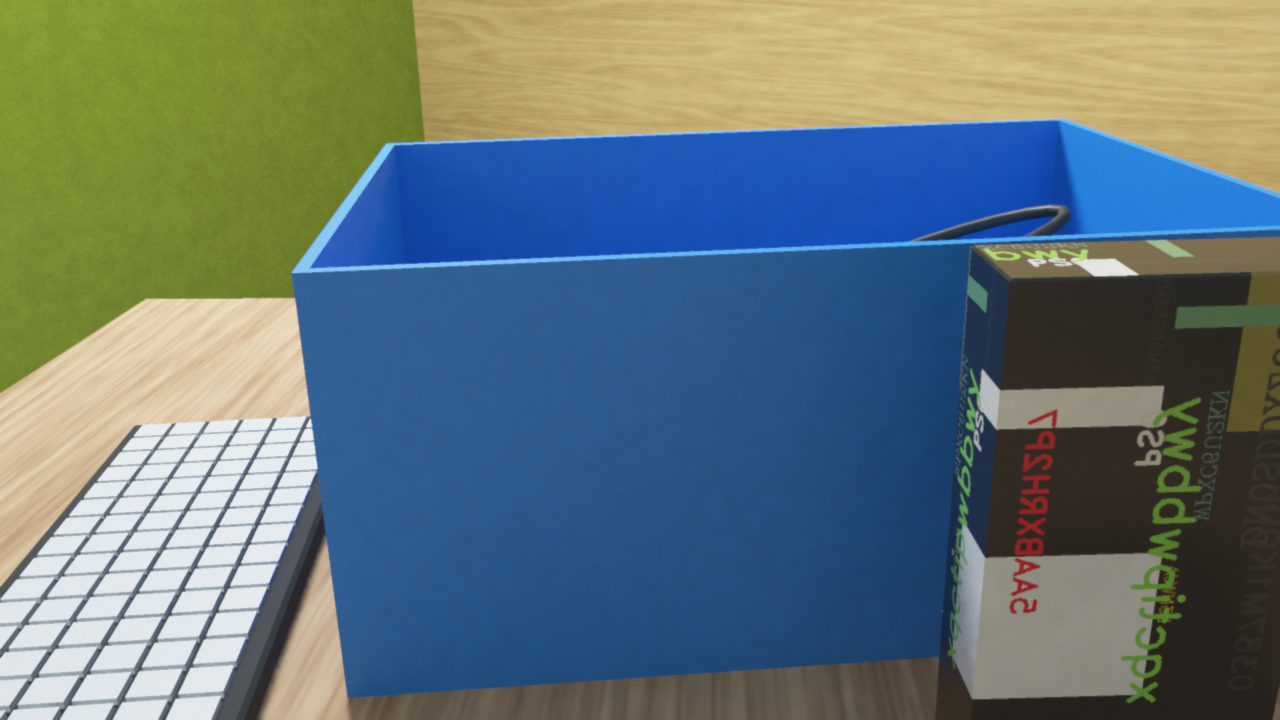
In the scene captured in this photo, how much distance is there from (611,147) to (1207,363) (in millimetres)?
386

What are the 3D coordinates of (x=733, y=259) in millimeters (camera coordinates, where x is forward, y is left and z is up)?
(401, -32, 35)

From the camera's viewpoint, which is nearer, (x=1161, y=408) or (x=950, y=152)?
(x=1161, y=408)

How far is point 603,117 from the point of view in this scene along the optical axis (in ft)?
12.31

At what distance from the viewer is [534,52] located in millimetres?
3829

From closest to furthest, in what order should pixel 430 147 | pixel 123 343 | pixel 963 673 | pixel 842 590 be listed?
pixel 963 673 → pixel 842 590 → pixel 430 147 → pixel 123 343

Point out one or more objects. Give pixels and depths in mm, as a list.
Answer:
- keyboard (166, 578): 503 mm

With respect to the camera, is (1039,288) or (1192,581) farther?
(1192,581)

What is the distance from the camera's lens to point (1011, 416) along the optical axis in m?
0.32

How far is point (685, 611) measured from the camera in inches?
17.64

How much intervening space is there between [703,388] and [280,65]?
3.56 m

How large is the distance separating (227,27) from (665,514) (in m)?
3.44

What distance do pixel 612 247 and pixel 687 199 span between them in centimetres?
5.0

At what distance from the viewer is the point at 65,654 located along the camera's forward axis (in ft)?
1.48

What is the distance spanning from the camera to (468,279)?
396 mm

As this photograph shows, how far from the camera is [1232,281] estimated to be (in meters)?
0.30

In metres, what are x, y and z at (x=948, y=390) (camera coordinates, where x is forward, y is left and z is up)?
(0.425, -0.113, -0.011)

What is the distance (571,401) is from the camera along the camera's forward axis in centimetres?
41.4
